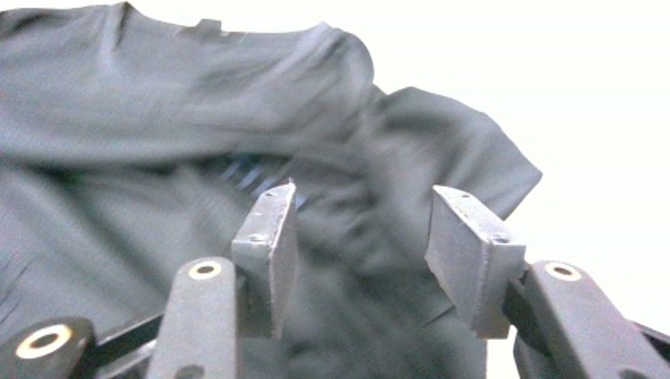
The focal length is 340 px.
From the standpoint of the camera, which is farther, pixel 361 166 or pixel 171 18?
pixel 171 18

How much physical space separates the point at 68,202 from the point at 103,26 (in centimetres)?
16.0

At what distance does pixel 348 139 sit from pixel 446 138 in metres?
0.06

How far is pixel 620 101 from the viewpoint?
240 mm

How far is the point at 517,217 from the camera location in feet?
0.58

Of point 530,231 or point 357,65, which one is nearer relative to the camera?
point 530,231

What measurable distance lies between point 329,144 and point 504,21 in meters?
0.23

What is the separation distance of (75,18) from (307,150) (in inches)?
9.30

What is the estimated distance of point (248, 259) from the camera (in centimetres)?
7.3

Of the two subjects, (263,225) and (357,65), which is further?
(357,65)

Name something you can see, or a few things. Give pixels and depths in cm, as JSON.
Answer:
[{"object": "T-shirt", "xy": [158, 111], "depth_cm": 22.0}]

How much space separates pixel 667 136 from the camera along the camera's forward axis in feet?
0.71

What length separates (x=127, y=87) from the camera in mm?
233

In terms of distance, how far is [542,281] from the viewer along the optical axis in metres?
0.06

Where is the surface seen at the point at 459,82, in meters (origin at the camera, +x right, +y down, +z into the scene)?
(0.090, -0.077, 0.246)

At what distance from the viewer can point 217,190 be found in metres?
0.20

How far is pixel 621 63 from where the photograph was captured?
269 millimetres

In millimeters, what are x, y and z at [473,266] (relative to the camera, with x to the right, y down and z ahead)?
(32, 17, 77)
